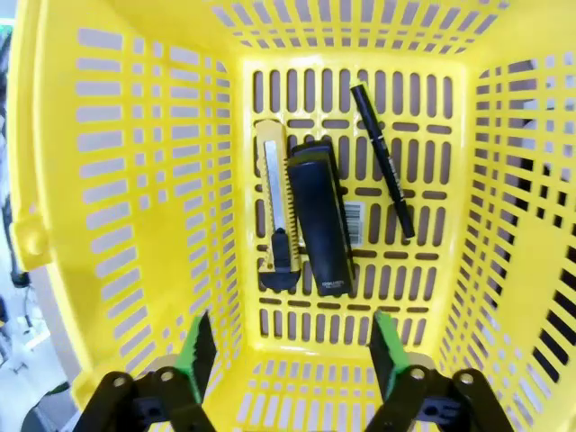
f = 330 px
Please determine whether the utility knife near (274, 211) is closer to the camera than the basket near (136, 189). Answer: no
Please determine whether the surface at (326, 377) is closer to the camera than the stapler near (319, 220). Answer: no
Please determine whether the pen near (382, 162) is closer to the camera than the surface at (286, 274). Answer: yes
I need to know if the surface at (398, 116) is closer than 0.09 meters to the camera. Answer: no
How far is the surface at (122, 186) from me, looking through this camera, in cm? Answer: 16.3 centimeters
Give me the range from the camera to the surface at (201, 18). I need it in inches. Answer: 6.6 inches
